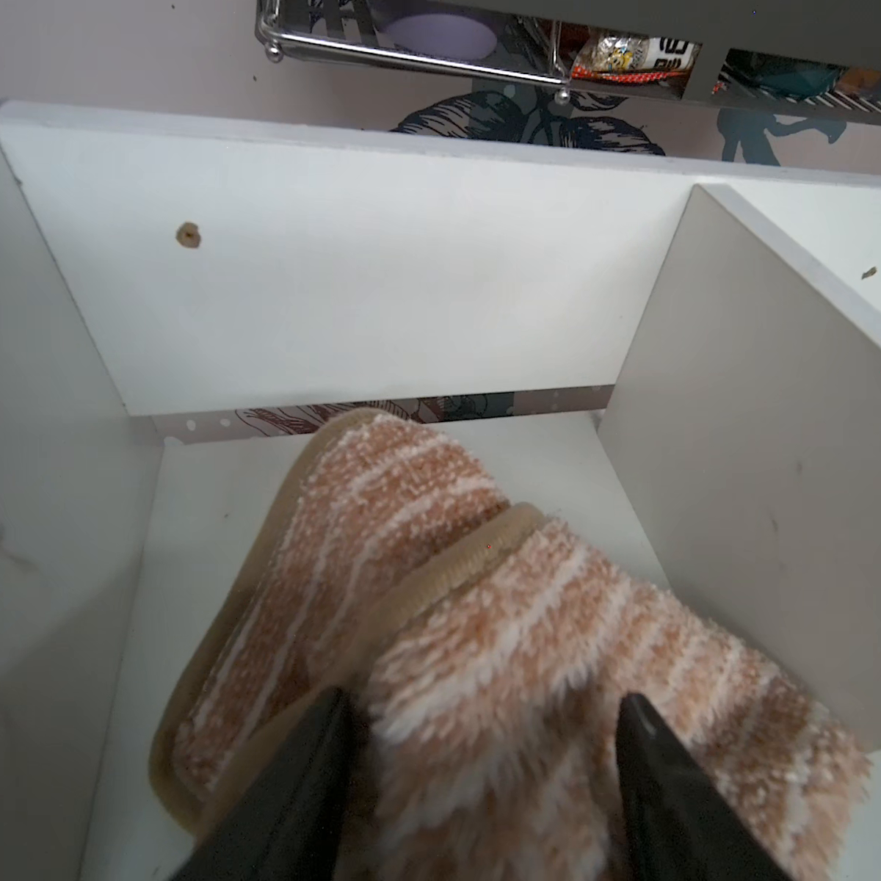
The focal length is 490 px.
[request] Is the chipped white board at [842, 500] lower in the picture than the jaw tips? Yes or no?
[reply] no
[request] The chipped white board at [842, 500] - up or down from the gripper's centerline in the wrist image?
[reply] up
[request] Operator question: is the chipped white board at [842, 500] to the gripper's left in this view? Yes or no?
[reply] no
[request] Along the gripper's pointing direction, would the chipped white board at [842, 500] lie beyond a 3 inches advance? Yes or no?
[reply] no
